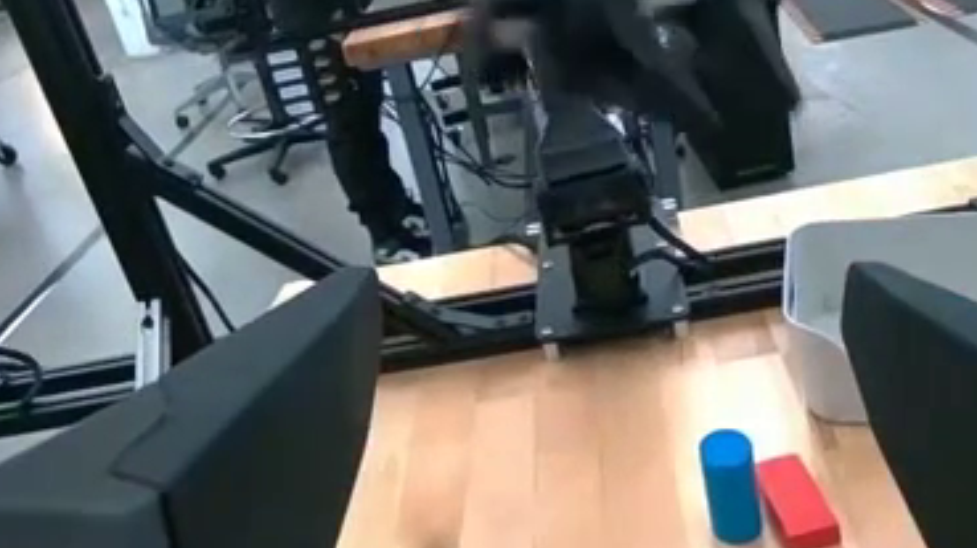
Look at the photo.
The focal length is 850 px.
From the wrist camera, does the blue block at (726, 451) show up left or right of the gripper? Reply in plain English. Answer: Relative to the end effector, the blue block at (726, 451) falls on the right.
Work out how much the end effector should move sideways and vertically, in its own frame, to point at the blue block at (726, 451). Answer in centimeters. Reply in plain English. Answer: Aligning the claw with the blue block at (726, 451) in the end effector's frame takes 9.1 centimeters right and 26.7 centimeters down.
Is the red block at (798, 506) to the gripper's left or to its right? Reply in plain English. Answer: The lateral correction needed for the red block at (798, 506) is to the right.
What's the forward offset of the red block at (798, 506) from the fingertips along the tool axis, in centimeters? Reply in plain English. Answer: Depth-wise, along the approach, the red block at (798, 506) lies in front of the fingers by 28.8 centimeters.
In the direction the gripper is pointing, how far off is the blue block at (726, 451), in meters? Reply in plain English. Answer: Along where the gripper points, the separation between its tips and the blue block at (726, 451) is 0.292 meters.
